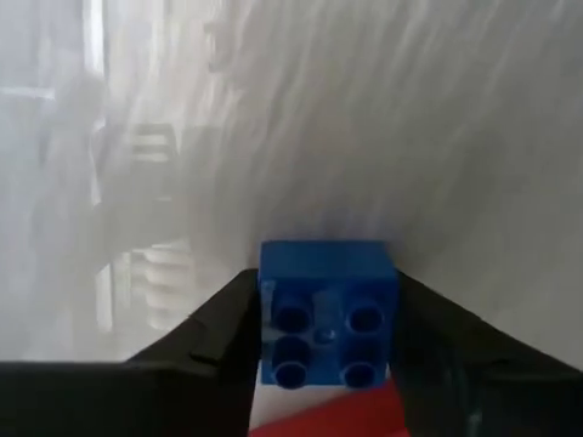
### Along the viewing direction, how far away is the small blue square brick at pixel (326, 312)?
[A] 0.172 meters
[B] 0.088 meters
B

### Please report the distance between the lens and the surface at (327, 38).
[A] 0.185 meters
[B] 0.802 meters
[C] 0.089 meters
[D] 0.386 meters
C

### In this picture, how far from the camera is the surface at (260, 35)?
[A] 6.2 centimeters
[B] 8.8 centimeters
B

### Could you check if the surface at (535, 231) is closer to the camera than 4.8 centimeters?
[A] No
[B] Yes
A

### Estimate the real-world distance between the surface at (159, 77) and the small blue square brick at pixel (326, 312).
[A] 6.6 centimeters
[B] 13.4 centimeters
A

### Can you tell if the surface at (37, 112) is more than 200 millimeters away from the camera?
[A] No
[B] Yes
A

